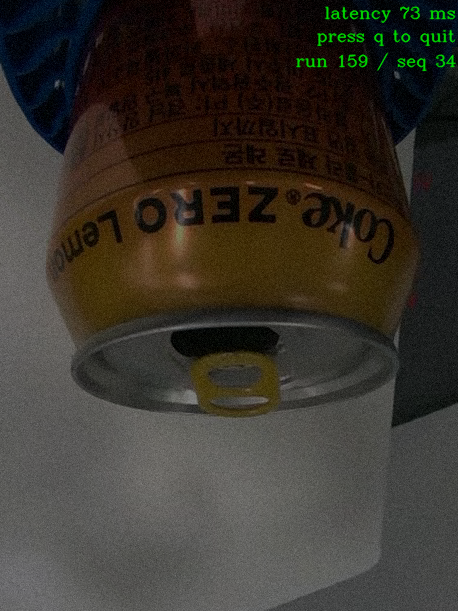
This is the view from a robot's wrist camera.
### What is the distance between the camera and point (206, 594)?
The depth is 27.0 in.

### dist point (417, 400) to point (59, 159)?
roughly 81.7 in

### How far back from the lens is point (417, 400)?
Its depth is about 81.1 in.

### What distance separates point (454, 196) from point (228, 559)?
Around 50.2 in.

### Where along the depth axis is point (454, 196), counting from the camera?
57.4 in or so.

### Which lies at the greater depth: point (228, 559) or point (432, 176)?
Point (432, 176) is further away.

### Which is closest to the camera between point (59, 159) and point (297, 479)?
That would be point (59, 159).

